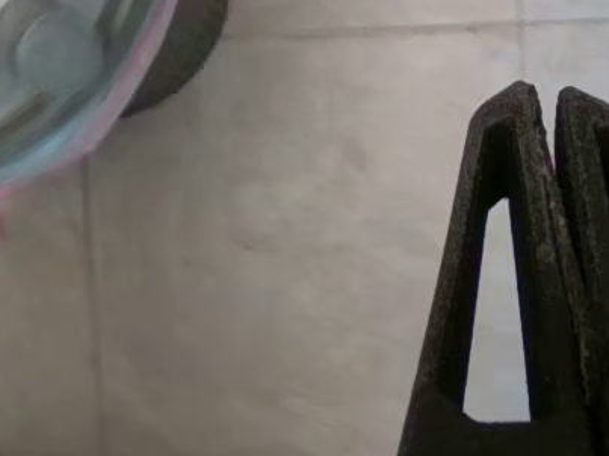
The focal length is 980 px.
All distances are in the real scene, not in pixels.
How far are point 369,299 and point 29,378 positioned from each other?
0.793 feet

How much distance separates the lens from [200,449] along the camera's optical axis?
0.71m

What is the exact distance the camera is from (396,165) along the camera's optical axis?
67.0 centimetres

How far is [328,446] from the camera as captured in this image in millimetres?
699

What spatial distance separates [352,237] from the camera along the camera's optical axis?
0.68 m

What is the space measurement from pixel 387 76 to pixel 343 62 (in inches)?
1.25

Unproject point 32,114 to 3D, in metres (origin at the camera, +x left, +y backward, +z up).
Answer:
(0.110, -0.422, 0.048)

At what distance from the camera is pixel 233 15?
675 millimetres

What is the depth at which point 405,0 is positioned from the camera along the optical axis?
655 mm

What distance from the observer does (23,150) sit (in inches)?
16.53

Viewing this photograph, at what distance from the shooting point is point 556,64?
64.7cm

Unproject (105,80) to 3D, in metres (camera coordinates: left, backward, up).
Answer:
(0.079, -0.410, 0.061)

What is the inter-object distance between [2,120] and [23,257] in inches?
11.63

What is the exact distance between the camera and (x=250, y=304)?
2.279 ft

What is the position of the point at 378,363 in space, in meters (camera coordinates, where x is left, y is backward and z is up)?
(-0.055, -0.688, -0.094)
